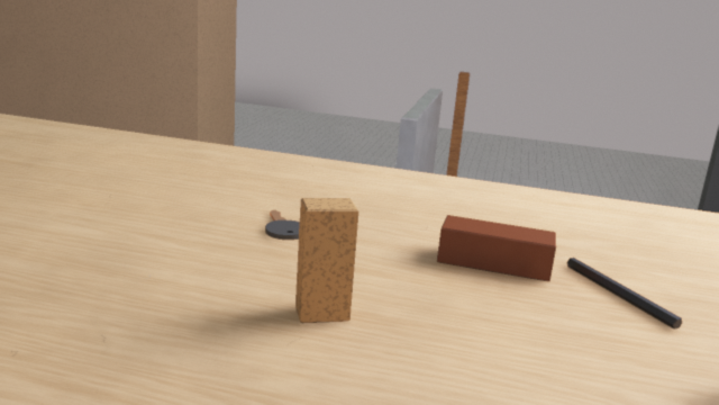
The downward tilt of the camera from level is 19°.
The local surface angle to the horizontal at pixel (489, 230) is 1°.
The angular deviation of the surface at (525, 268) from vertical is 0°.
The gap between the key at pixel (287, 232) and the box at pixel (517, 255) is 3 in.
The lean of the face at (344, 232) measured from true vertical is 0°.
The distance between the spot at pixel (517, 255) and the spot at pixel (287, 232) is 5 in.
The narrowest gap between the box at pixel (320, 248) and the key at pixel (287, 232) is 3 in.
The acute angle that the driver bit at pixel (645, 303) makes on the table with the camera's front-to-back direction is 27°.
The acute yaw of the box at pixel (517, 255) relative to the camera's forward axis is 77°.
